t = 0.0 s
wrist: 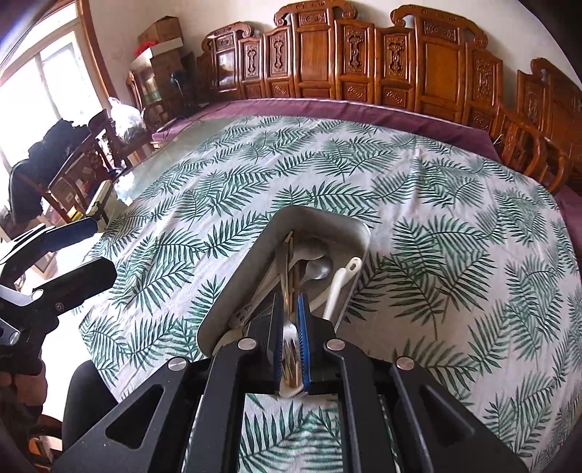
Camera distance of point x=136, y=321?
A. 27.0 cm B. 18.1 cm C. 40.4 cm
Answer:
A
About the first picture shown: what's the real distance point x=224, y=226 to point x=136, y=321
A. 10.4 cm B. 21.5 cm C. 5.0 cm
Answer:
B
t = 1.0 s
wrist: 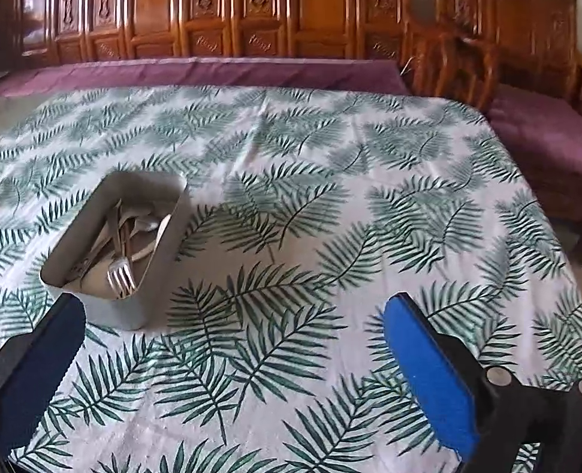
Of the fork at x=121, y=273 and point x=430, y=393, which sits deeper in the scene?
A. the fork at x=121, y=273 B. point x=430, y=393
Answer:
A
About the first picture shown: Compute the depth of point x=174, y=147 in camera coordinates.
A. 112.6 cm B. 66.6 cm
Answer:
B
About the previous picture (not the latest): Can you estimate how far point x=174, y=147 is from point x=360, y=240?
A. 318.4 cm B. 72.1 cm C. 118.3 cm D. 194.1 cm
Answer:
B
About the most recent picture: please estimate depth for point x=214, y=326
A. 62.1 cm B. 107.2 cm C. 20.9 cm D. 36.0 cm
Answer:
D
